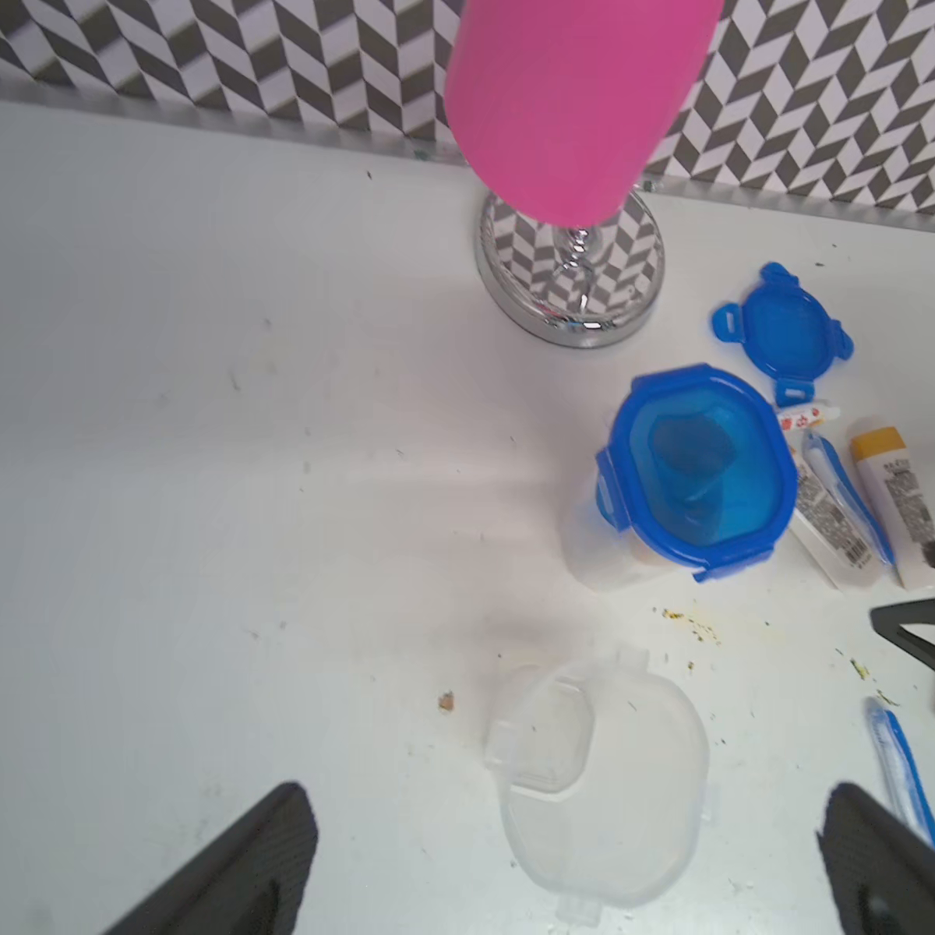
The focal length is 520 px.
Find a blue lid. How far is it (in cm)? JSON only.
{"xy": [791, 339], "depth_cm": 43.2}
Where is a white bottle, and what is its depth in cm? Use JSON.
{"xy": [880, 453], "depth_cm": 40.6}
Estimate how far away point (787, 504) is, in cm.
22.5
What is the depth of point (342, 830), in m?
0.288
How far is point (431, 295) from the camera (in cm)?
38.4
